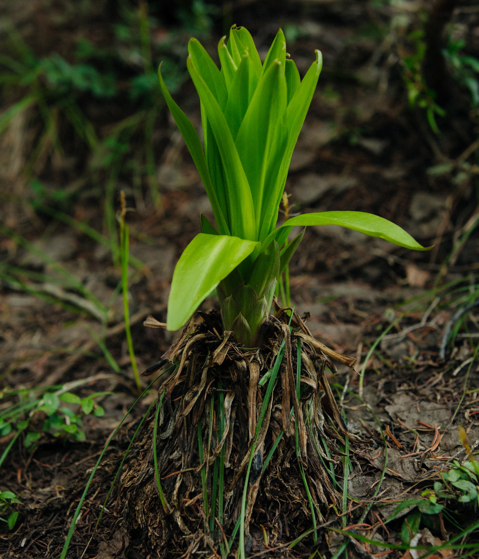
1. how far away is the green grass blade at [296, 443] from the camera in this shot
(Unit: cm) Format: JSON
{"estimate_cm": 32}
2. If you stretched a string from the plant stem at [124, 288] straight to the bright green leaf at [293, 134], how long would it be? (Unit: cm) Format: JSON
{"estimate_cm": 18}
3. Between the point at [247, 396] and the plant stem at [124, 288], what's closest to the camera? Format: JSON
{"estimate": "point at [247, 396]"}
4. Estimate the distance between the camera and the bright green leaf at [293, 134]. (Unit: cm) Format: JSON
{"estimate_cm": 32}
5. Which object has the greater depth, the point at [289, 399] or the point at [433, 308]? Format: JSON
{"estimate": "point at [433, 308]"}
6. Find the depth of the point at [258, 274]. (Unit: cm) Format: JSON
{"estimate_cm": 33}
7. Estimate, in the real 3D scene, the distance from the green grass blade at [296, 443] to the point at [247, 396]. (Unit: cm) Format: JSON
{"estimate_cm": 4}
8. For the log: distance between the point at [433, 308] and the point at [289, 399]? (Unit: cm) Format: JSON
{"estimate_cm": 23}
